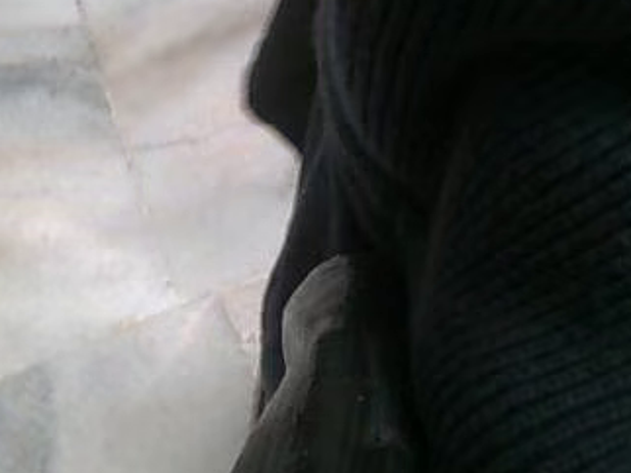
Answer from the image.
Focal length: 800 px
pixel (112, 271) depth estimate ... 33.0 inches
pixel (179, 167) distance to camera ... 35.3 inches
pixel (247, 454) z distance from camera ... 2.6 inches
